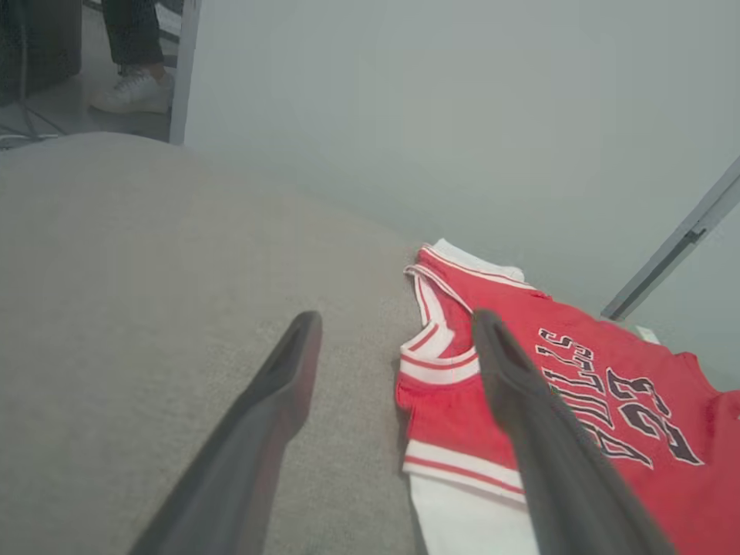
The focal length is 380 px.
the spot at pixel column 729, row 172 ↔ the garment seen at column 726, row 462 distance: 60.4 cm
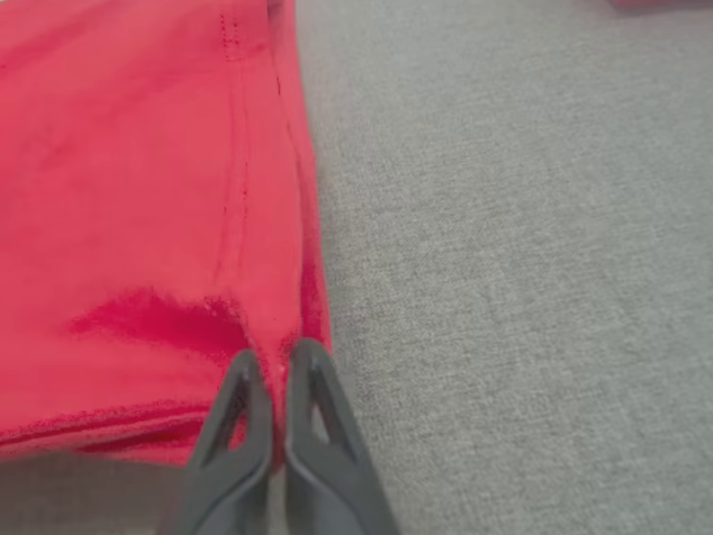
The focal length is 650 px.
the spot at pixel column 440, row 478 ↔ the spot at pixel column 117, row 106 distance: 15.7 cm
